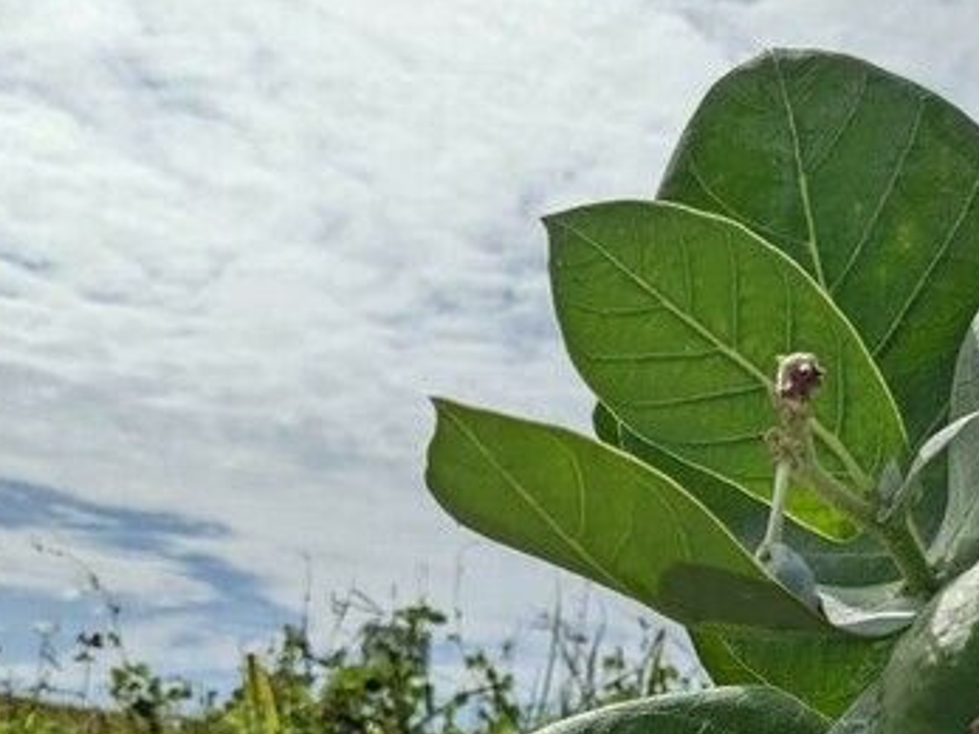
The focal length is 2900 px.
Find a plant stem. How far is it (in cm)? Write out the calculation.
Location: (873, 523)
Edge pixels: (799, 453), (935, 585)
Size in the image = √((935 − 799)² + (585 − 453)²) = 190 px
True size ≈ 4.7 cm
Depth = focal length × true size / size in the image = 2900 × 4.7 / 190 = 71.7 cm
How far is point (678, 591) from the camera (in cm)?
69.3
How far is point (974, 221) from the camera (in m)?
0.788
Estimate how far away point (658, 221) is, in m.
0.741
